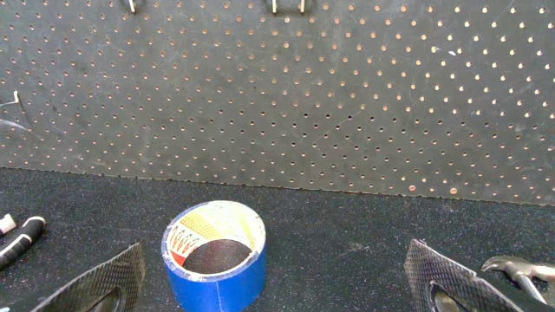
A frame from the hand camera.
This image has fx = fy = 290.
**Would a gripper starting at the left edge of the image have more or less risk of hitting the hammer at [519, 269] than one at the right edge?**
less

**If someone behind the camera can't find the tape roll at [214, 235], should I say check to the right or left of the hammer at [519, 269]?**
left

